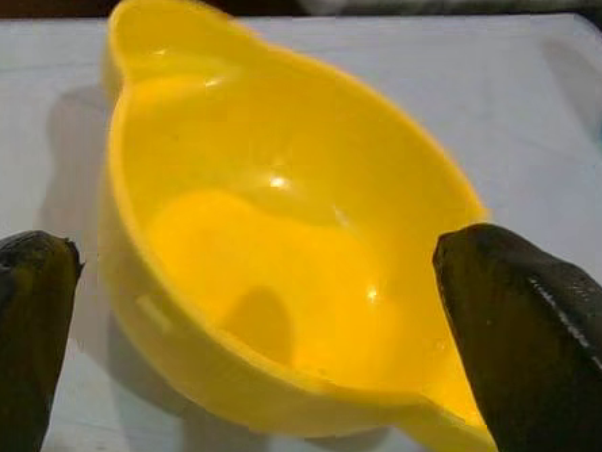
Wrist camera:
- Report the depth difference of the bowl at column 276, row 230 with respect to point column 39, row 367. Answer in millimeters.
= 118
- 30 millimetres — is point column 551, row 420 closer than that to the camera? Answer yes or no.
= No
- How far off is point column 33, row 317 from the bowl at column 276, row 230 (millimeters)?
= 125
- Let me check the distance from point column 271, row 436 to point column 117, row 343. Answer in millimeters.
= 48
- What distance separates point column 590, row 23 from point column 453, row 60 (millimeters)?
= 210
- How far away from the viewer does point column 33, row 317 sit (millimeters)?
= 73
